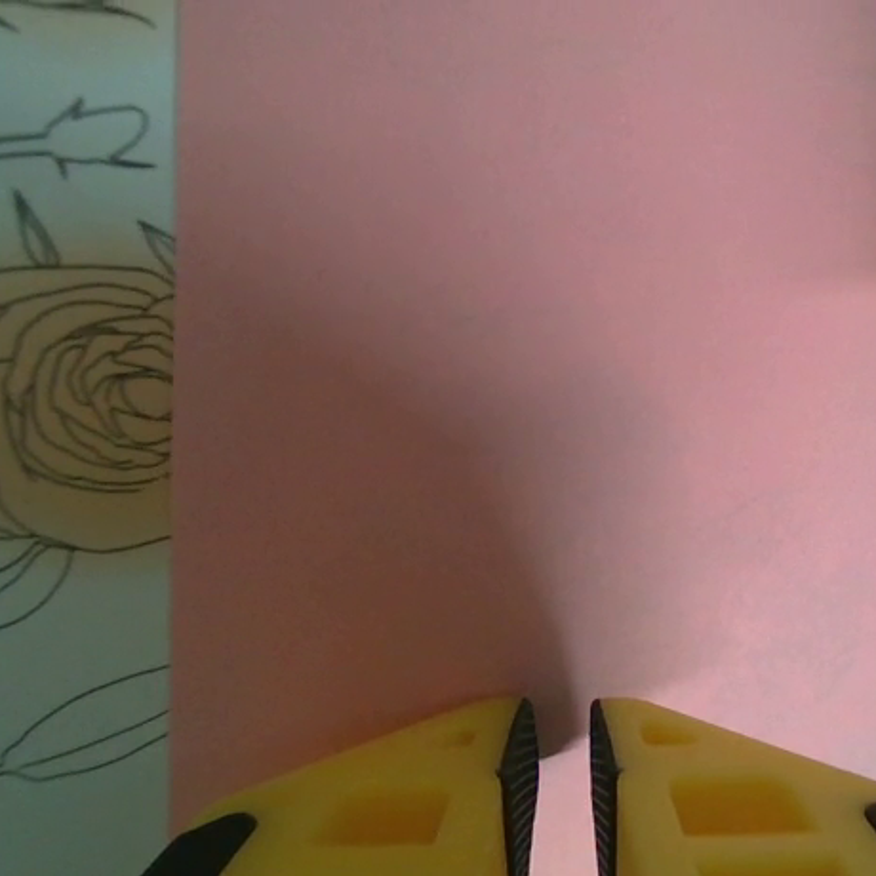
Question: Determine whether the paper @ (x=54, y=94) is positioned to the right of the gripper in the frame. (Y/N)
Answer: N

